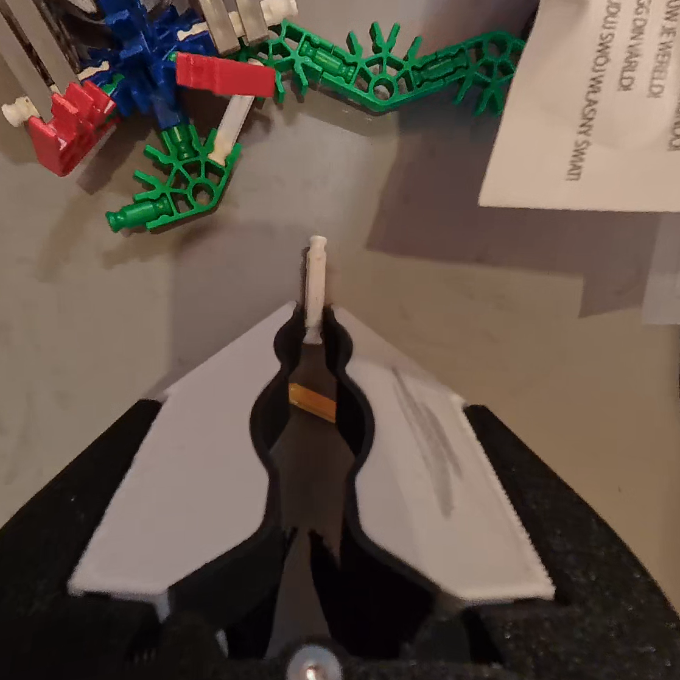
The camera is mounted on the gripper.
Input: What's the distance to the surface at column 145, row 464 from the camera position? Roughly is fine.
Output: 0.08 m
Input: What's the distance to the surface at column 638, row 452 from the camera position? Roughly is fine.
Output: 0.16 m
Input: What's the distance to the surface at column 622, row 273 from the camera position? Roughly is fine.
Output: 0.17 m
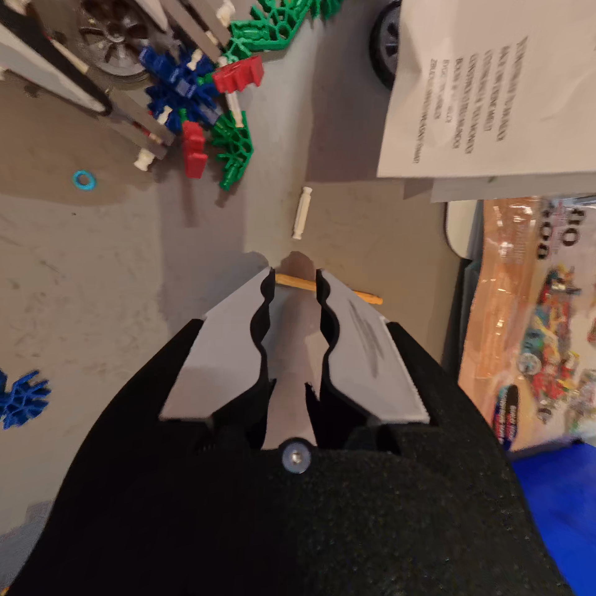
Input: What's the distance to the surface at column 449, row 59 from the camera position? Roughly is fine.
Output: 0.08 m
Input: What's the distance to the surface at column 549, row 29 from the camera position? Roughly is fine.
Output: 0.07 m
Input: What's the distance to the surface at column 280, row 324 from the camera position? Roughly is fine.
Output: 0.18 m
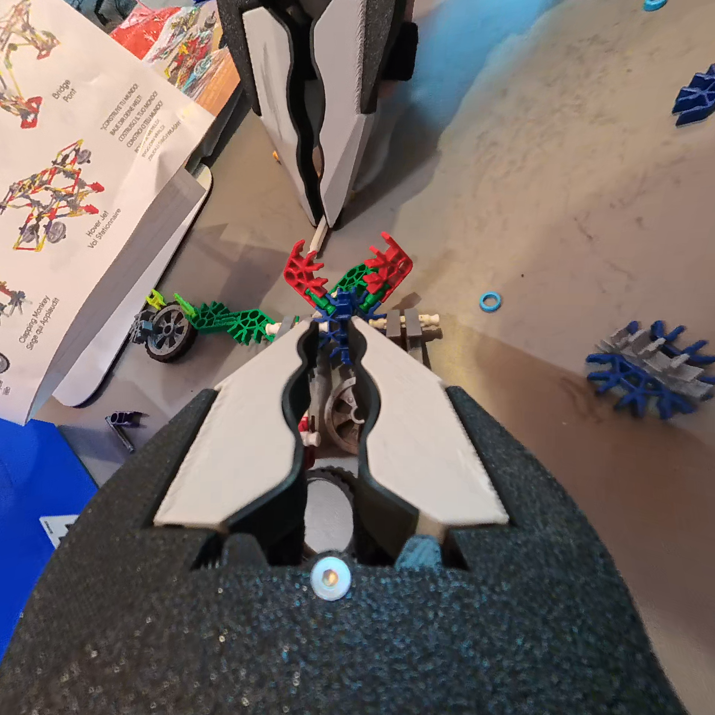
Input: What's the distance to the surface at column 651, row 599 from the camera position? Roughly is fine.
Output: 0.12 m
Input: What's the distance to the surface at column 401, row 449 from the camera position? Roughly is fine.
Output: 0.08 m
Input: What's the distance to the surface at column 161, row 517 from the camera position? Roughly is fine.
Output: 0.06 m
